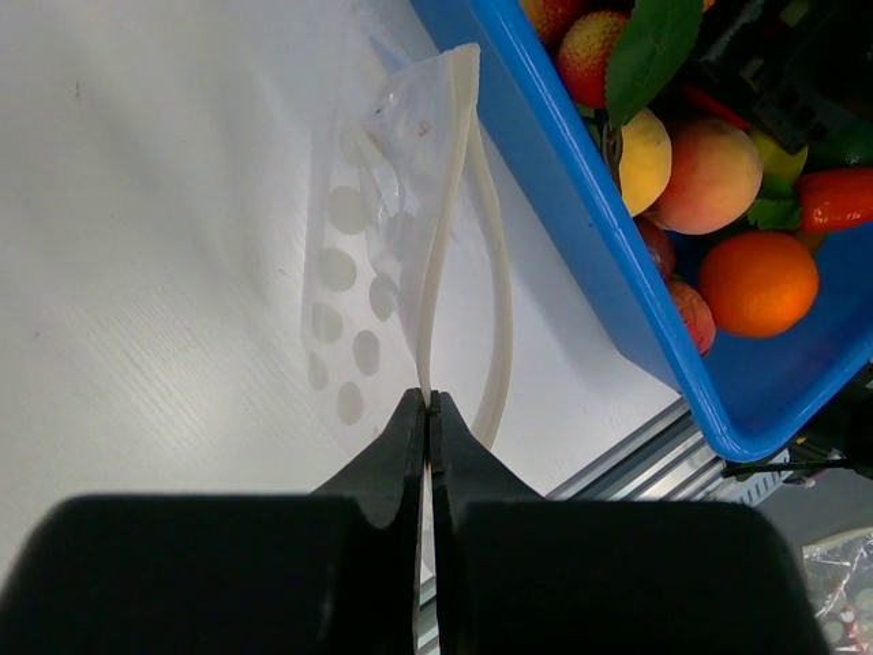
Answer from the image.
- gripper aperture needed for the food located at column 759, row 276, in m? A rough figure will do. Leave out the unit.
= 0.07
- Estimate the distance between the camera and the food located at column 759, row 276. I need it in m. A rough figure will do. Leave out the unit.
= 0.35
